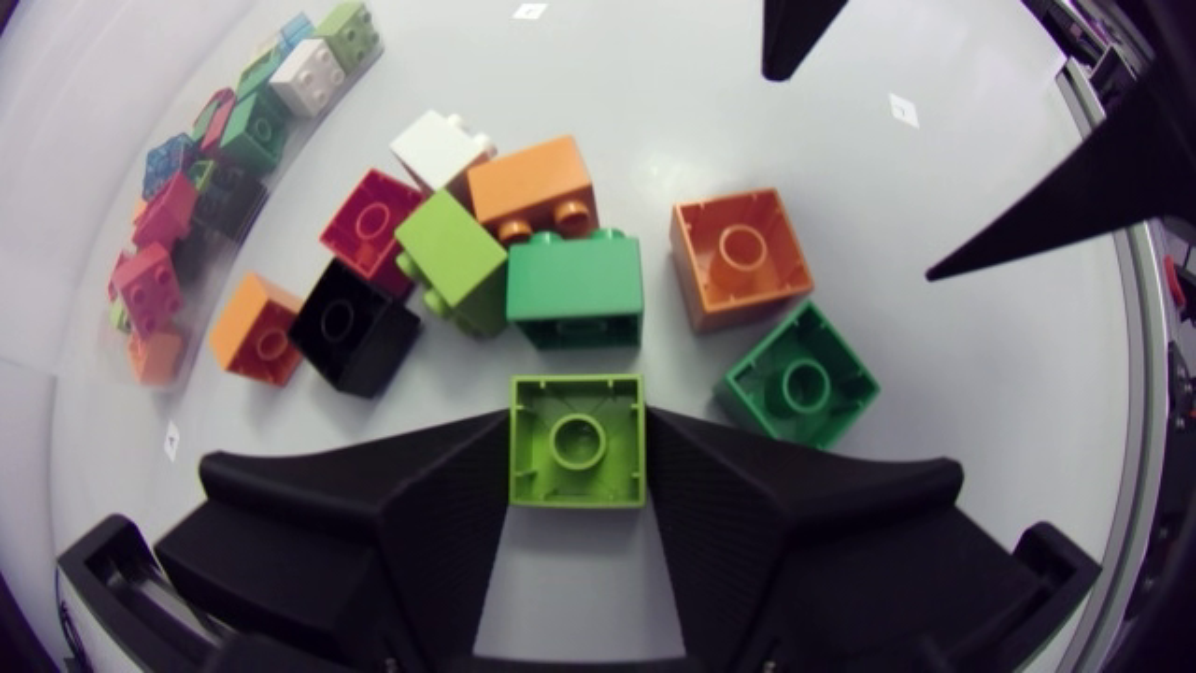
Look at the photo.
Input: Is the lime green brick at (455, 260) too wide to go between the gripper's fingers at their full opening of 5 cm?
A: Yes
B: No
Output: B
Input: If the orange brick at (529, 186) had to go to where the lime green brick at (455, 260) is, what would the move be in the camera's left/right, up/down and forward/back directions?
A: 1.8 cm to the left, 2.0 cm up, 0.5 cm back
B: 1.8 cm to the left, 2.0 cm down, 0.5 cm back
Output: B
